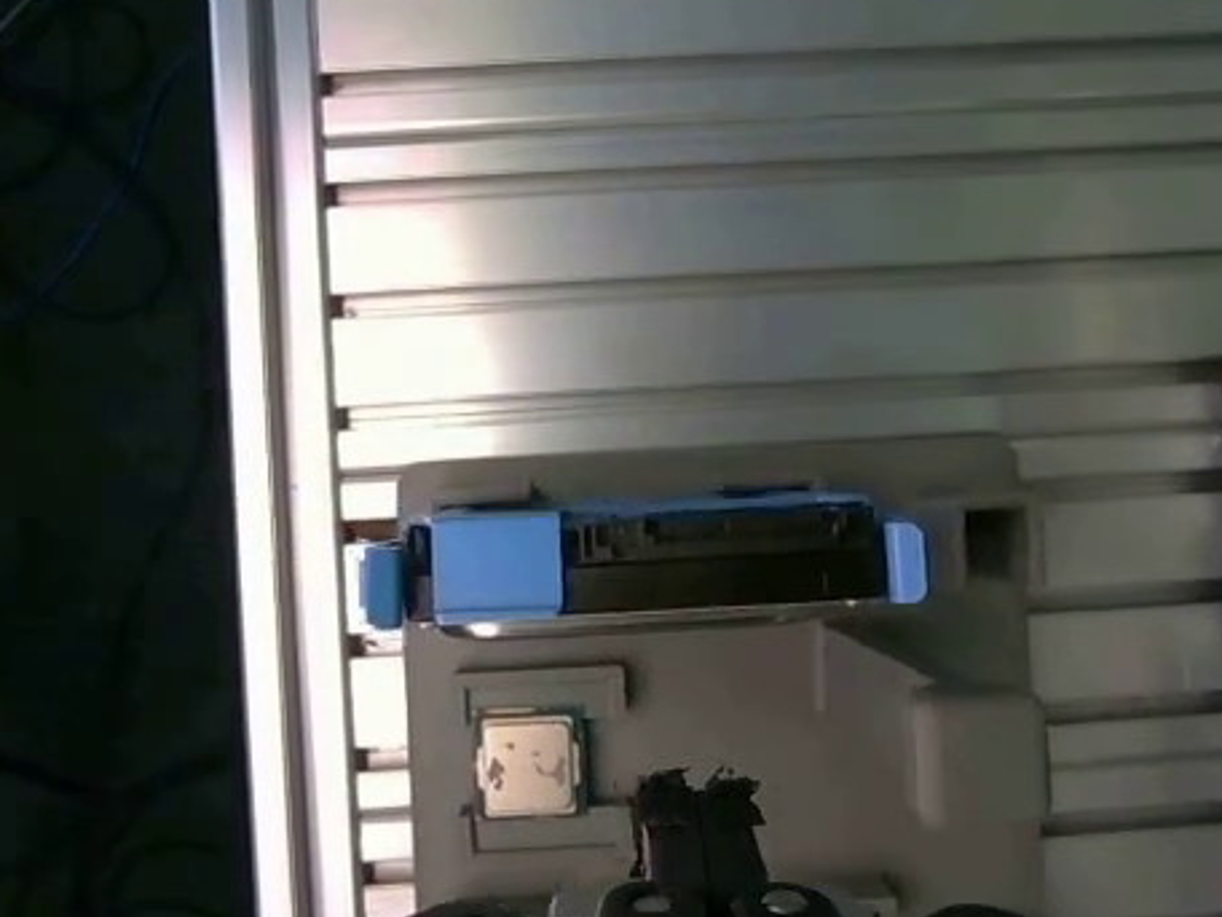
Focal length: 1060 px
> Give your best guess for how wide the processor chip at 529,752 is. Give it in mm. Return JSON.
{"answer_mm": 33}
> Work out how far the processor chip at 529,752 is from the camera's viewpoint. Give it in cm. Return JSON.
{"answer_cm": 34.9}
